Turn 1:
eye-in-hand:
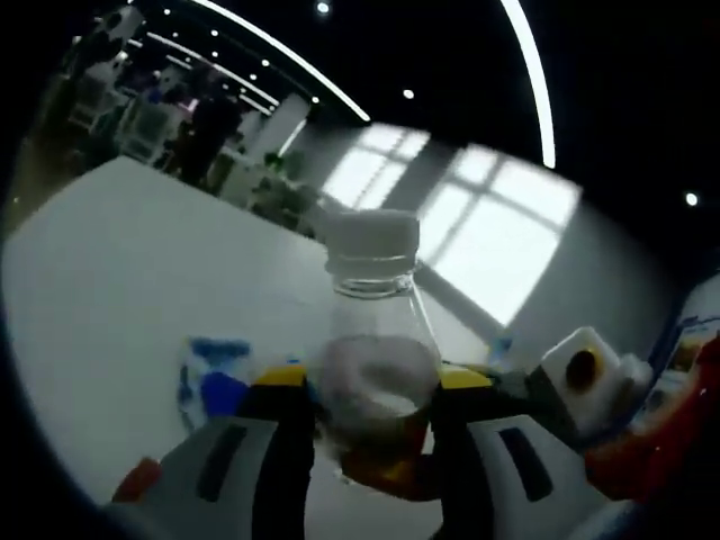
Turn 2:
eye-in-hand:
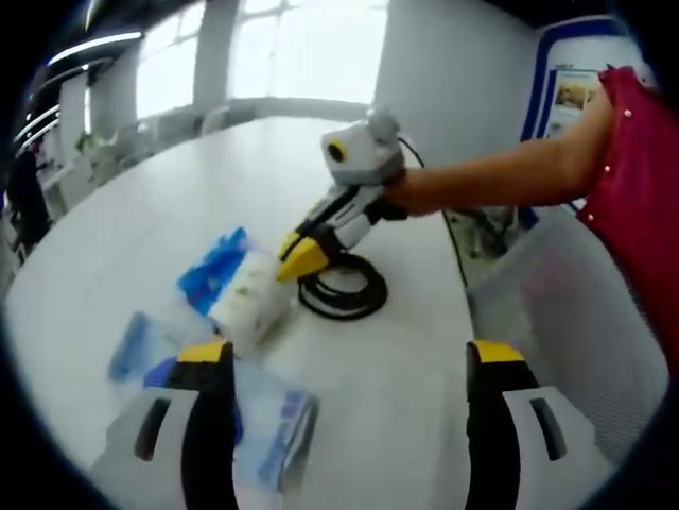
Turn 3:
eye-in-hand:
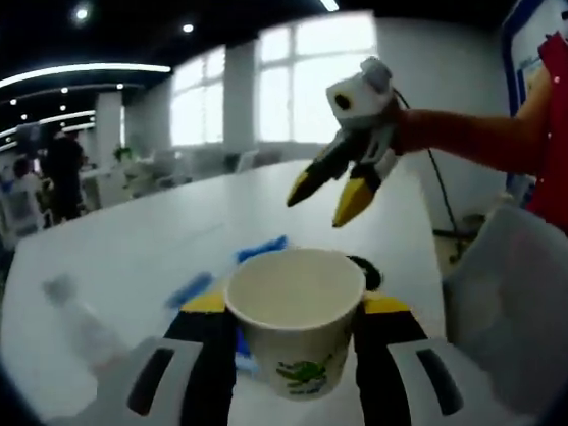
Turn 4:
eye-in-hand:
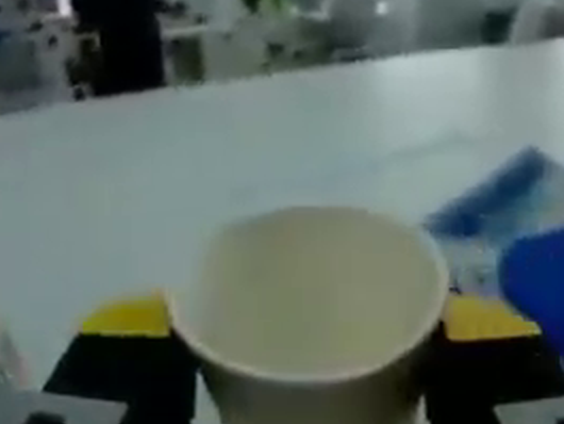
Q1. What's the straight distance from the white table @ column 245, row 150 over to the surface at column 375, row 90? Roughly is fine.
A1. 0.3 m

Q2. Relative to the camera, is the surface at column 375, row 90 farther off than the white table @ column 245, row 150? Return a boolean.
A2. true

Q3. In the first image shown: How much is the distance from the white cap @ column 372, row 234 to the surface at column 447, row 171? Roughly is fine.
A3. 3.4 m

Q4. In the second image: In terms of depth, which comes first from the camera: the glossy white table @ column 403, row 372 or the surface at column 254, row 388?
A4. the surface at column 254, row 388

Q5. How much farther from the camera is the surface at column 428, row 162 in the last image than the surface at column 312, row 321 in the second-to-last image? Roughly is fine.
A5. 0.4 m

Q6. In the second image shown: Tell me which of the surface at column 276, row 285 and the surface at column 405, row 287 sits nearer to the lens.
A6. the surface at column 276, row 285

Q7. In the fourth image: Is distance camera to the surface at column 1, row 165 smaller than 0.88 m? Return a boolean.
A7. true

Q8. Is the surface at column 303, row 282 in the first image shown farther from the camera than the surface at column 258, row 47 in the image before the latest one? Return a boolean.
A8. false

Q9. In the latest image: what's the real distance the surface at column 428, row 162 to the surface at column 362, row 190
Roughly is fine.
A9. 0.1 m

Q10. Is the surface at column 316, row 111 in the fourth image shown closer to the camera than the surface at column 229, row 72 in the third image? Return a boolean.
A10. true

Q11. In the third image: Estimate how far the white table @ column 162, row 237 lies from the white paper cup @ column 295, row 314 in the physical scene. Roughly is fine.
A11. 0.6 m

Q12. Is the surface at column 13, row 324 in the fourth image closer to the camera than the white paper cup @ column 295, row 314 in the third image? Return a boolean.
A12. false

